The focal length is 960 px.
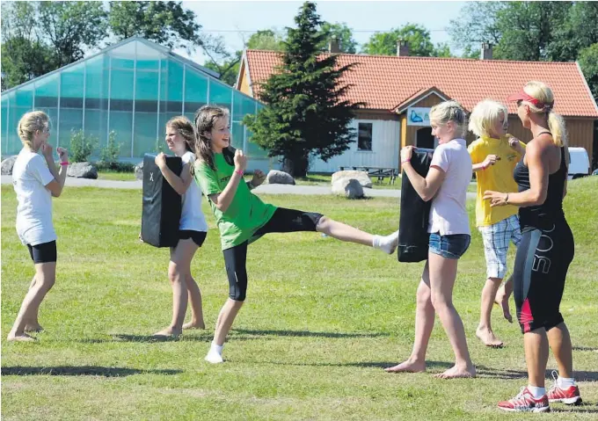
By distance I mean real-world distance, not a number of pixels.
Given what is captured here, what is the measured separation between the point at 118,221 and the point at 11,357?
1371 centimetres

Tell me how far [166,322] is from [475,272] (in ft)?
19.7

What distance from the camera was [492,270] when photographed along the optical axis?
27.2 feet

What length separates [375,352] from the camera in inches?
311

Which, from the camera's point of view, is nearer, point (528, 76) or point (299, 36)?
point (299, 36)

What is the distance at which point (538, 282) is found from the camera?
584cm

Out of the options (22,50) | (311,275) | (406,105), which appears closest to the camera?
(311,275)

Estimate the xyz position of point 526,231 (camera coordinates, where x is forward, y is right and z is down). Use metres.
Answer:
(5.96, 1.42, 0.13)

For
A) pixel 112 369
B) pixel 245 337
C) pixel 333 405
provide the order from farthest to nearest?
pixel 245 337 > pixel 112 369 > pixel 333 405

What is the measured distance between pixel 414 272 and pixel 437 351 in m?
5.90

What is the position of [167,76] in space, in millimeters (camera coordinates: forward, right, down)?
(43500, -5986, -6126)

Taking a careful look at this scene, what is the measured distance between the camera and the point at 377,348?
8047 millimetres

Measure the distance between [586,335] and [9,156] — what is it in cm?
3706

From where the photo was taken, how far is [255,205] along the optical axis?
23.4 feet

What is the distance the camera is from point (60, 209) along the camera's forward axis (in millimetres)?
24000

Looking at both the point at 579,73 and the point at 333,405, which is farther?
the point at 579,73

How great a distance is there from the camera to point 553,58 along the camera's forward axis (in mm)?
70000

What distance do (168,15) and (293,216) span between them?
2954 inches

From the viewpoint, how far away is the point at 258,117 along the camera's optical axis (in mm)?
42219

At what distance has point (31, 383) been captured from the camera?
21.2 ft

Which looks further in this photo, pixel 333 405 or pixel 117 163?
pixel 117 163

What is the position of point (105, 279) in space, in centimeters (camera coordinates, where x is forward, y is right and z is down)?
(1238, -250, 89)

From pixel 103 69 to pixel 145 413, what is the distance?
39.0 meters
